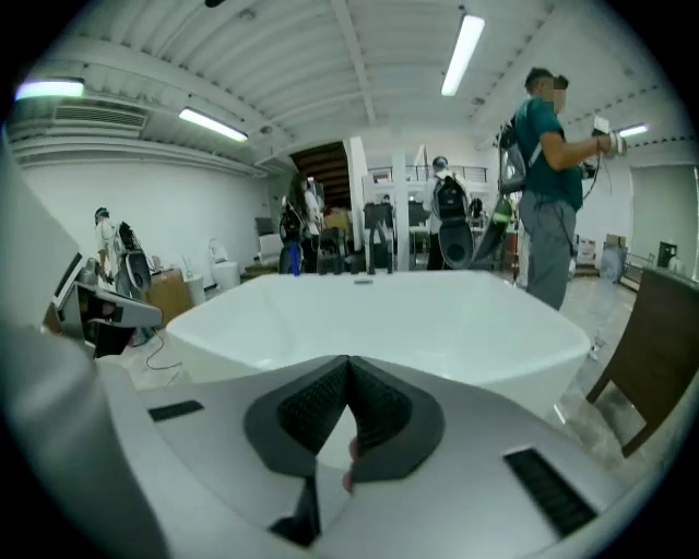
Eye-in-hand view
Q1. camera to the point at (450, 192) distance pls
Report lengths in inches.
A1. 49.6 inches

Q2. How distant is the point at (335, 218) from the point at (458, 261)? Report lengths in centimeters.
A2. 231.8 centimeters

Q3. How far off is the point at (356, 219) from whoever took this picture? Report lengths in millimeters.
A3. 3274 millimeters

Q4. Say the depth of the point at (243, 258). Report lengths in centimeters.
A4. 366.5 centimeters

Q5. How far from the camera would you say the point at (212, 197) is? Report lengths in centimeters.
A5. 264.3 centimeters

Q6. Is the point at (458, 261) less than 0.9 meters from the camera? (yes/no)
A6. No

